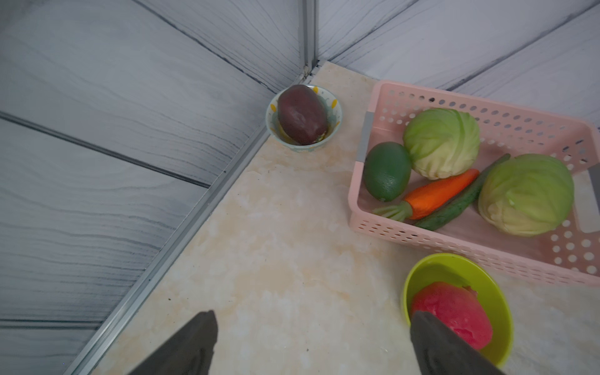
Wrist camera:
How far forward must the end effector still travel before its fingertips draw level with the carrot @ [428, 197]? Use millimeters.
194
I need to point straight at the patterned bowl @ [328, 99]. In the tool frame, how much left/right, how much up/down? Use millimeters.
37 right; 65 up
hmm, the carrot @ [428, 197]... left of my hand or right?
right
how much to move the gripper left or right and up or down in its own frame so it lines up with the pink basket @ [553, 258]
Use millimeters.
317 right; 100 down
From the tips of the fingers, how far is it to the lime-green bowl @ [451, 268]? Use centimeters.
23.2
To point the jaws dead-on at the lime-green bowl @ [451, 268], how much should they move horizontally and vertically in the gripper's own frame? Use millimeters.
172 right; 96 down
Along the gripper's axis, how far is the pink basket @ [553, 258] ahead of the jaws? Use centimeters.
14.3
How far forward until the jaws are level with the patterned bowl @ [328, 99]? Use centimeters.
30.3
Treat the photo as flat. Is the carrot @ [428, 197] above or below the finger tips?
above
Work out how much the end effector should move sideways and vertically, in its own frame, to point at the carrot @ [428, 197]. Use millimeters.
168 right; 44 down
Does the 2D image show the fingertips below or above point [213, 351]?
above
